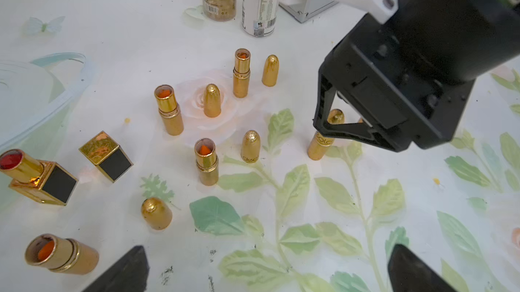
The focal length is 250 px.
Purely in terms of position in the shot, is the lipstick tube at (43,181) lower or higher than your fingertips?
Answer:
Higher
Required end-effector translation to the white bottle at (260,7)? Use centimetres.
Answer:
Left: 1.4 centimetres / up: 6.6 centimetres / forward: 29.7 centimetres
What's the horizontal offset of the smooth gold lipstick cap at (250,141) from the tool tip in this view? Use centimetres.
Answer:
Left: 2.0 centimetres
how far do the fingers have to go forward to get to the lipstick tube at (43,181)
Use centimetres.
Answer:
8.9 centimetres
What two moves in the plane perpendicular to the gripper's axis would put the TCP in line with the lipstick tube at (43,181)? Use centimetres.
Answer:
Left: 17.7 centimetres / down: 3.7 centimetres
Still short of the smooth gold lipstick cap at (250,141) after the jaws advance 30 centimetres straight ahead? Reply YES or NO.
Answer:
NO
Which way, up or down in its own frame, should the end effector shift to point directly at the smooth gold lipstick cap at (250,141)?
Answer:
Down
